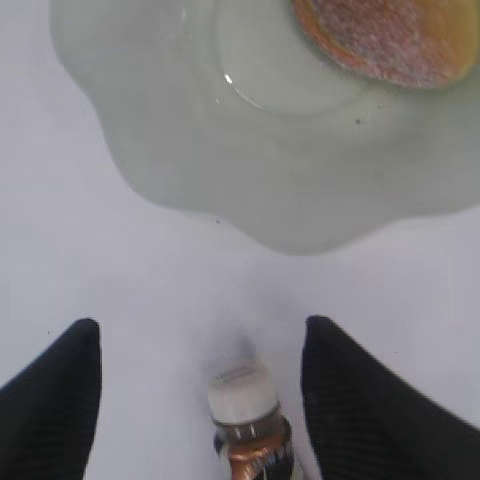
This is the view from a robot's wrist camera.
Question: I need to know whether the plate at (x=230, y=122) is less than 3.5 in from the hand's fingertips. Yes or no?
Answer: No.

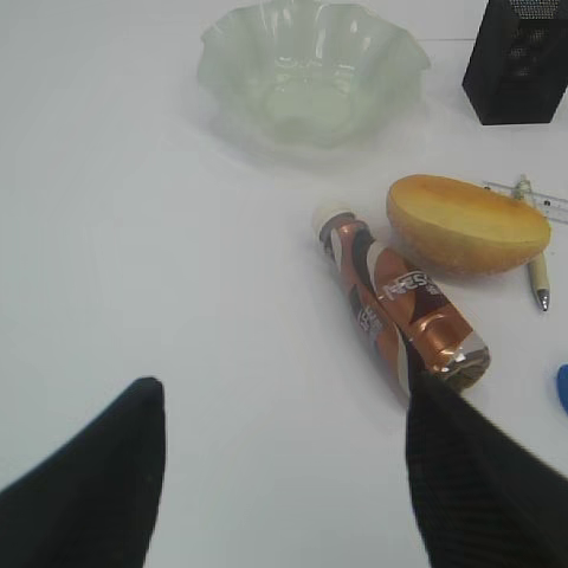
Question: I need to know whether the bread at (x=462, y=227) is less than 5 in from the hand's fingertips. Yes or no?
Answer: No.

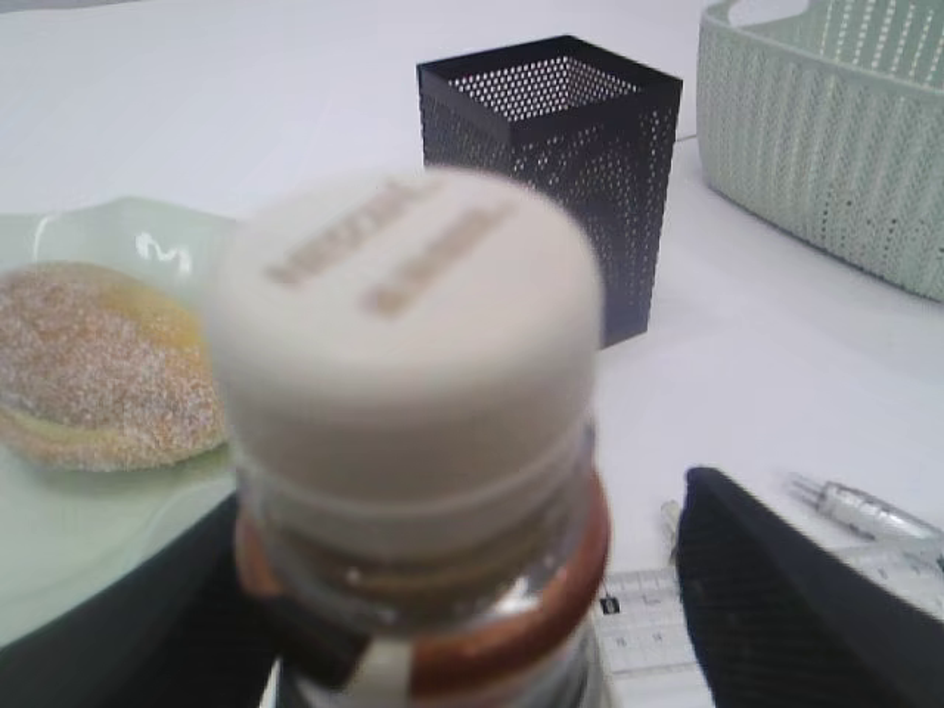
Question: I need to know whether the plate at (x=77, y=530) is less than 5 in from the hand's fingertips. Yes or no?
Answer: No.

